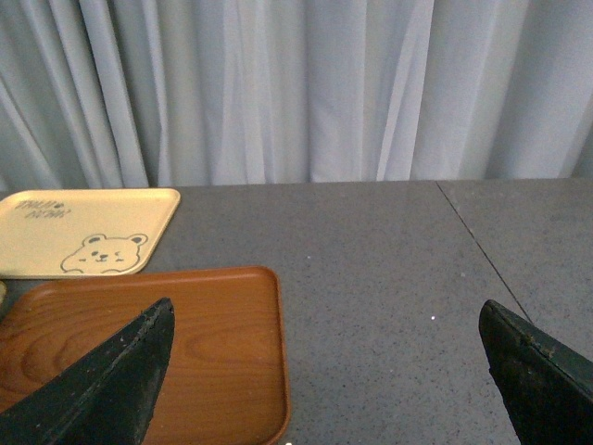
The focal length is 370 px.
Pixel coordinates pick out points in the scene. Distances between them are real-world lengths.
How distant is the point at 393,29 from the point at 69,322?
565 mm

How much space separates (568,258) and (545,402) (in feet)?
1.747

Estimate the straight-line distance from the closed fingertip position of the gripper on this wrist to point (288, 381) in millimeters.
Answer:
270

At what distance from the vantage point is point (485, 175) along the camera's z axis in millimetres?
720

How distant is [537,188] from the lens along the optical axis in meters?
0.671

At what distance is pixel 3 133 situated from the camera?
0.625 m

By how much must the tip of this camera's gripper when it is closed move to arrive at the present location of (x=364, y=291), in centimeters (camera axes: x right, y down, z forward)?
(7.5, 5.6, 34.8)

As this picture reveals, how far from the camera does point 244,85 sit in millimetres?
575

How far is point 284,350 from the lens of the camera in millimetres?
369

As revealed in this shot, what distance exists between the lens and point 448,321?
40.9 centimetres

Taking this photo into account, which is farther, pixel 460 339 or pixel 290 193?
pixel 290 193

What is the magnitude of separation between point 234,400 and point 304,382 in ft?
0.216

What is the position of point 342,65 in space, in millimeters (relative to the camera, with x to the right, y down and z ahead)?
(68, -241, 548)

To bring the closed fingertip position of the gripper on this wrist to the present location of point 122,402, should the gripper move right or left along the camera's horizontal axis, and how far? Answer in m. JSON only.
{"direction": "left", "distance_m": 0.043}

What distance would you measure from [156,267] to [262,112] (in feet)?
0.995

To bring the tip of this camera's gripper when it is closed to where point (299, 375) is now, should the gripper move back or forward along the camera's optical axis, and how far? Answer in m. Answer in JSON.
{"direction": "forward", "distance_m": 0.253}

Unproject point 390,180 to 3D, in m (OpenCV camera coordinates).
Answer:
(0.176, -0.087, 0.693)

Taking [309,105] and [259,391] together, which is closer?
[259,391]

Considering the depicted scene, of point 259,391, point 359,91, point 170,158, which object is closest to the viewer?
point 259,391

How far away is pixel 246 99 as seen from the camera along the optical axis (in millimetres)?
589

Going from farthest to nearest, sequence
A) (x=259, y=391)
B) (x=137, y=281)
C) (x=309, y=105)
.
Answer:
(x=309, y=105)
(x=137, y=281)
(x=259, y=391)

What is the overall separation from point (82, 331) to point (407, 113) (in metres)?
0.548

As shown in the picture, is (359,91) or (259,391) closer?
(259,391)

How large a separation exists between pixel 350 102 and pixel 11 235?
0.560m

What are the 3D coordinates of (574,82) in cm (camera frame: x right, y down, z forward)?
(43.9, -22.9, 57.7)

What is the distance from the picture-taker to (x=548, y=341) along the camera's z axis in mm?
80

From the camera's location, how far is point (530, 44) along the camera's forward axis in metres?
0.584
